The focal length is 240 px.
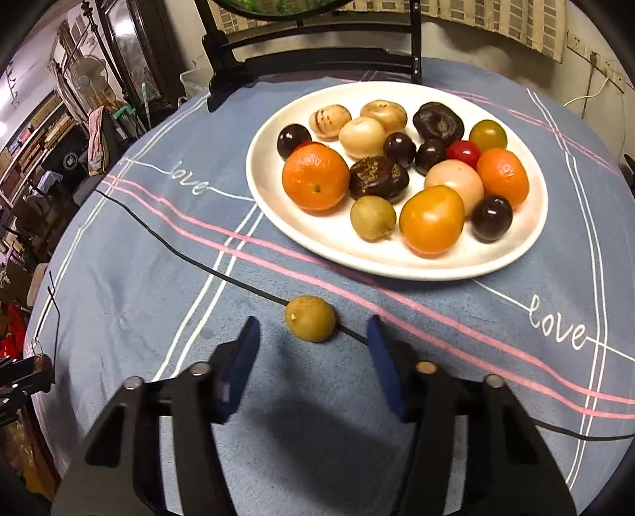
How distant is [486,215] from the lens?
0.397 ft

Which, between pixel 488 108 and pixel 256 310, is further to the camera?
pixel 488 108

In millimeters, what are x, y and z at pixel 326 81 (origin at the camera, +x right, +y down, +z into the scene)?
(18, -278, 309)

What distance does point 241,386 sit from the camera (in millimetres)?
82

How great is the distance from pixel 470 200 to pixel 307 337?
130 millimetres

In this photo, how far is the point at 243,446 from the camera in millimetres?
109

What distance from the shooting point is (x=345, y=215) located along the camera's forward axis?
0.548 feet

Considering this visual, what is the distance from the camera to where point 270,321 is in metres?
0.147

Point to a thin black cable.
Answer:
(178, 254)

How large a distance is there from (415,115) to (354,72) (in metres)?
0.241

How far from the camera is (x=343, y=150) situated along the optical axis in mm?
207

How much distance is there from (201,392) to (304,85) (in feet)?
1.318

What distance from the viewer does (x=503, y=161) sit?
12.1 cm

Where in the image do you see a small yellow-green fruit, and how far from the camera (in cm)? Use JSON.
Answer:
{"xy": [310, 323], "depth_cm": 12.1}

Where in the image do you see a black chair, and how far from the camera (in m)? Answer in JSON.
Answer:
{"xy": [304, 65], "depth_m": 0.305}

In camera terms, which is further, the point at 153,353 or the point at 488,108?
the point at 488,108

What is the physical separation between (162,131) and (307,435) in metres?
0.484

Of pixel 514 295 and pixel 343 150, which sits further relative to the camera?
pixel 343 150

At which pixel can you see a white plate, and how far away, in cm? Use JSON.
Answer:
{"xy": [278, 222], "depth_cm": 13.8}

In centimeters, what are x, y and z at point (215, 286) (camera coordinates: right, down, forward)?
(-7.3, 2.0, 16.8)

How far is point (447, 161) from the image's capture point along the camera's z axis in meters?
0.143
